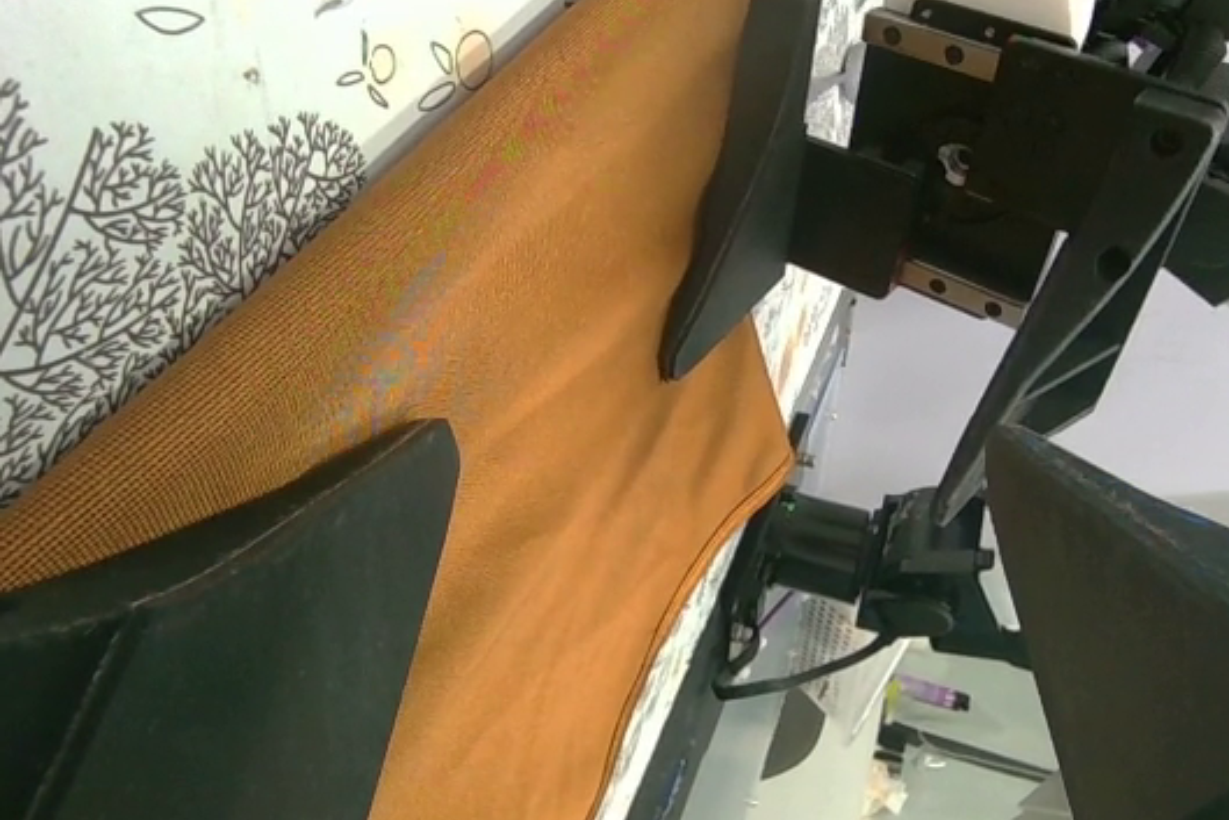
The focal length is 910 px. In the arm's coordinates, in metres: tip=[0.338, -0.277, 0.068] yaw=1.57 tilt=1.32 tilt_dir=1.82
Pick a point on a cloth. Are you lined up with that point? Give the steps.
Cloth: pixel (493, 286)
Spot straight below the gripper: (455, 391)
Gap right in the image ~ 0.014 m
Gap up in the image ~ 0.013 m
Image right, in the arm's axes = (cos(yaw), sin(yaw)) = (cos(1.57), sin(1.57)) = (0.001, 1.000)
Image up, in the arm's axes = (-sin(yaw), cos(yaw)) = (-1.000, 0.001)
Move = gap right * image right + gap up * image up = 0.014 * (0.001, 1.000) + 0.013 * (-1.000, 0.001) = (-0.013, 0.014) m
New position = tip + move = (0.338, -0.277) + (-0.013, 0.014) = (0.325, -0.263) m
Length of the move = sqrt((-0.013)**2 + 0.014**2) = 0.019 m
Lined up (within 0.02 m)? 0.019 < 0.02, so yes
